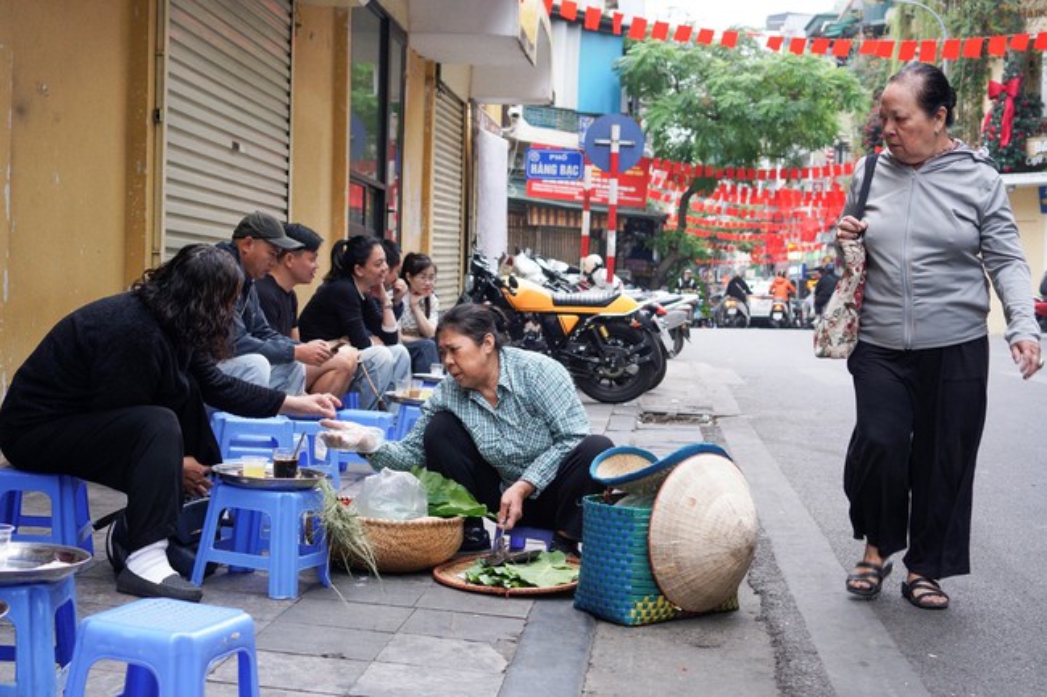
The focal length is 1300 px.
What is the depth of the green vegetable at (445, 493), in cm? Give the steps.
Edges: (413, 474), (488, 512)
Physical size ≈ 33.0 cm
Size in pixels = √((488 - 413)² + (512 - 474)²) = 84 px
Depth = focal length × physical size / size in pixels = 1300 × 33.0 / 84 = 510.7 cm
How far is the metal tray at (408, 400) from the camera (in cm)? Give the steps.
Edges: (386, 396), (428, 396)
Physical size ≈ 24.2 cm
Size in pixels = 428 - 386 = 42 px
Depth = focal length × physical size / size in pixels = 1300 × 24.2 / 42 = 749.0 cm
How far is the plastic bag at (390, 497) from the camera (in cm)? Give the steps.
Edges: (353, 499), (427, 499)
Physical size ≈ 28.4 cm
Size in pixels = 427 - 353 = 74 px
Depth = focal length × physical size / size in pixels = 1300 × 28.4 / 74 = 498.9 cm
